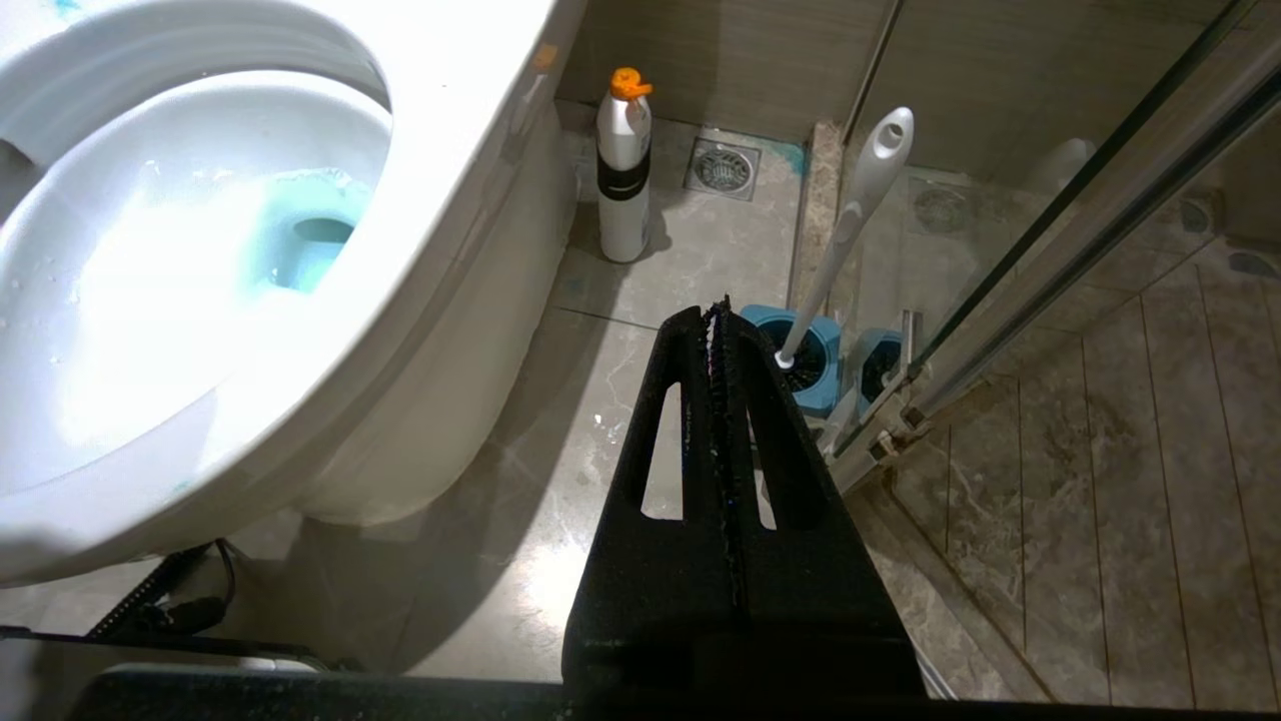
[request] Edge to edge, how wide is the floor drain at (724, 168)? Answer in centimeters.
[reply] 9.7 cm
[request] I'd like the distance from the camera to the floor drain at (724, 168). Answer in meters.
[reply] 0.927 m
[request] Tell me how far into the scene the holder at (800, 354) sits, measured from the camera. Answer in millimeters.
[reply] 606 mm
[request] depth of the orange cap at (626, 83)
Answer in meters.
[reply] 0.625 m
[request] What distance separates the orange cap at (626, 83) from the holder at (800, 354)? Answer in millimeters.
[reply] 310 mm
